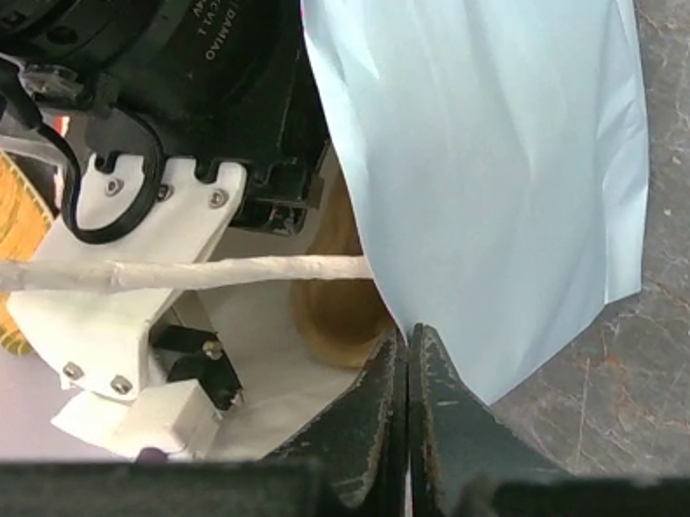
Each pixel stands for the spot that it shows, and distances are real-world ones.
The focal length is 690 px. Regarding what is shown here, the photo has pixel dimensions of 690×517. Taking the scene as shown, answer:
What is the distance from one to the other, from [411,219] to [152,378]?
87 millimetres

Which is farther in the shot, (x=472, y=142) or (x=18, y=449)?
(x=18, y=449)

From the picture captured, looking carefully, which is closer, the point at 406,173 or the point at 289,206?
the point at 406,173

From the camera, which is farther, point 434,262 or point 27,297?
point 27,297

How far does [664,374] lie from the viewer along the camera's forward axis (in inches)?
13.65

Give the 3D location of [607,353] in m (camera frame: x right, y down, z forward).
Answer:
(0.144, 0.052, 0.364)

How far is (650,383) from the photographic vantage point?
13.86 inches

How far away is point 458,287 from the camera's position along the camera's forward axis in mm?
169

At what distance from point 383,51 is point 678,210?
0.806ft

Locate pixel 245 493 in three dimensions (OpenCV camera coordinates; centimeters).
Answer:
(-0.5, 1.1, 3.4)

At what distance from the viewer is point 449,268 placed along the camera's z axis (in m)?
0.165

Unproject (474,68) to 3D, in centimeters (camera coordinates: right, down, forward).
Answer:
(3.2, -4.8, 16.9)

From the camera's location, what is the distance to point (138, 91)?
0.177m

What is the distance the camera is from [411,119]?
5.85 inches

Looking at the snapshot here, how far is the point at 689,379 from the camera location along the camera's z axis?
13.37 inches

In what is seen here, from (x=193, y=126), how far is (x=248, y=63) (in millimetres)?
25

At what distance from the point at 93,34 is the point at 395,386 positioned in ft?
0.346

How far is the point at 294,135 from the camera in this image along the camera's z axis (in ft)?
0.623

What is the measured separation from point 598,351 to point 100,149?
27.5cm

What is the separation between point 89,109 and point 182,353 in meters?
0.067

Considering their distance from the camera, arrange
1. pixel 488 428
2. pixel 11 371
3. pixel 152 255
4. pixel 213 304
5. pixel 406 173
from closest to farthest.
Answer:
pixel 488 428 < pixel 406 173 < pixel 152 255 < pixel 213 304 < pixel 11 371

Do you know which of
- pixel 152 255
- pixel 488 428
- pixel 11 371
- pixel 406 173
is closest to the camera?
pixel 488 428

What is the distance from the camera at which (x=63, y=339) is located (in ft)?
0.643
